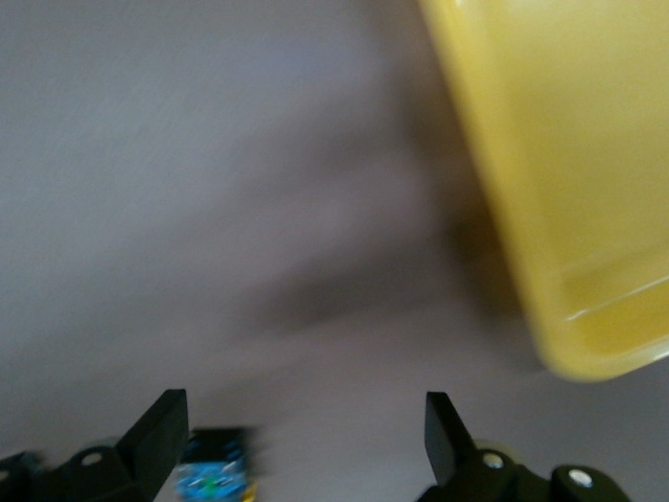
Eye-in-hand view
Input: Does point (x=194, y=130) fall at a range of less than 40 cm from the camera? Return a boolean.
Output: True
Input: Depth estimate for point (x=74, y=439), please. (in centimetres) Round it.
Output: Somewhere near 25 cm.
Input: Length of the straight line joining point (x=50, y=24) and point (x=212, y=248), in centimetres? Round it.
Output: Roughly 12 cm in a straight line.
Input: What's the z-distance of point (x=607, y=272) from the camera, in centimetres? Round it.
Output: Somewhere near 23 cm.
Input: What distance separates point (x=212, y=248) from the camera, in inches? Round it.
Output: 8 in from the camera.
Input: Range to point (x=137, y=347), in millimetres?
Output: It's about 229 mm away.
